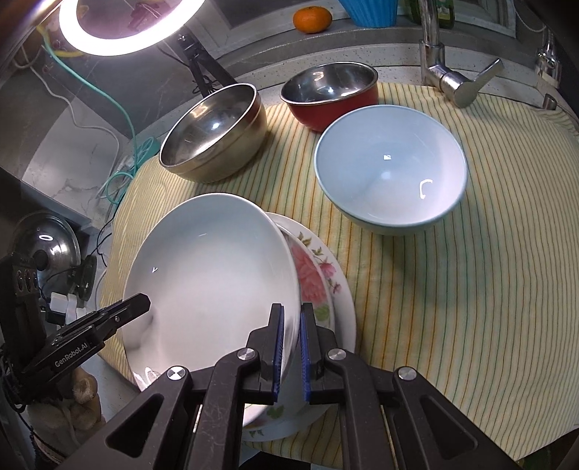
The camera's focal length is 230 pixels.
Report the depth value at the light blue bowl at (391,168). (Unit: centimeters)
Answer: 17.7 cm from the camera.
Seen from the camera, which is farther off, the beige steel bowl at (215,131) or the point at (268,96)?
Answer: The point at (268,96) sits farther back.
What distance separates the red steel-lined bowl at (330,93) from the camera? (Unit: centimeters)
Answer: Looks like 24.2 cm.
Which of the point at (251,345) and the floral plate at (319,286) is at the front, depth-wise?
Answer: The point at (251,345) is nearer the lens.
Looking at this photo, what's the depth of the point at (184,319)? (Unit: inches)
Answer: Its depth is about 6.6 in.
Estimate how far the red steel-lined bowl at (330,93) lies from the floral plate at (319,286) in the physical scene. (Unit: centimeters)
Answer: Straight line: 23.5 cm.
